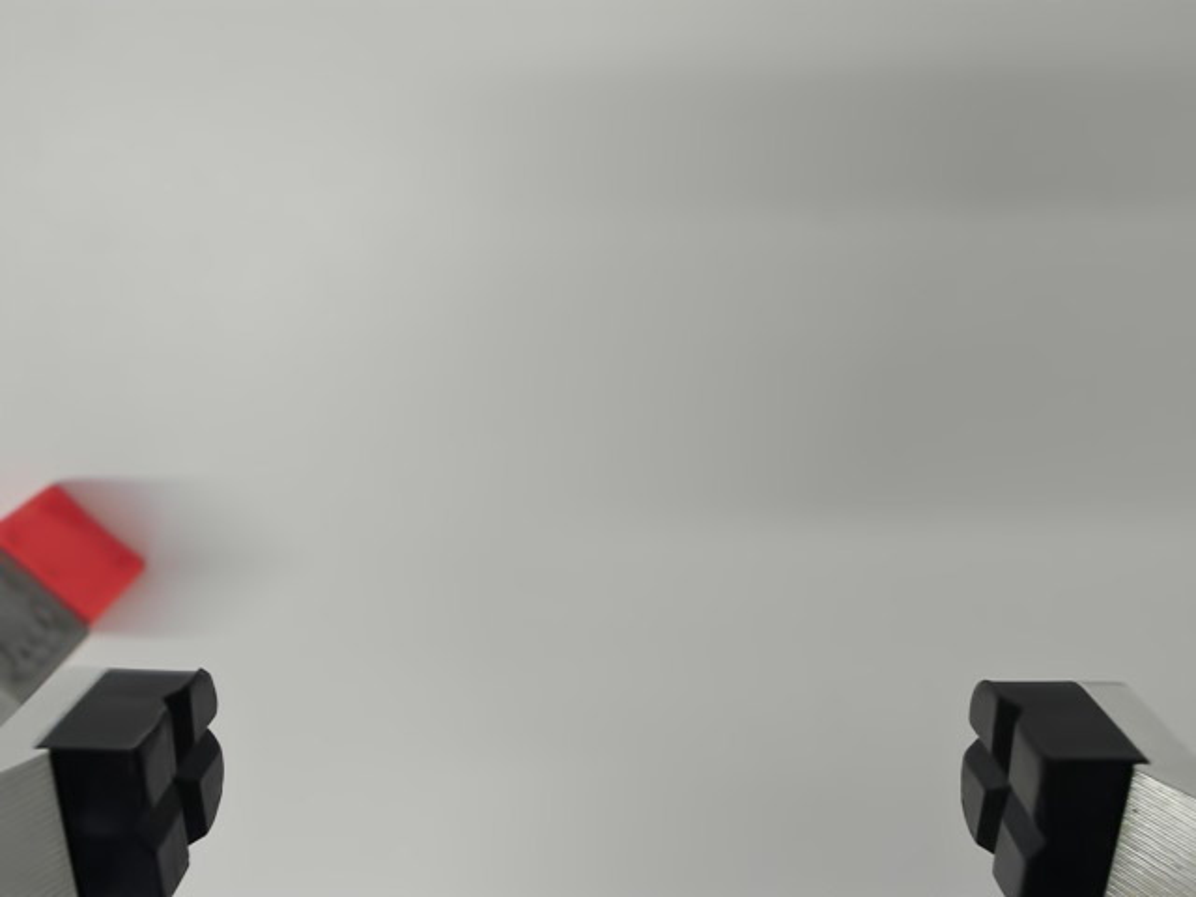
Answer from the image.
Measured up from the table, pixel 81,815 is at 32.6 centimetres.
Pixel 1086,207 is 0.0 centimetres above the table.
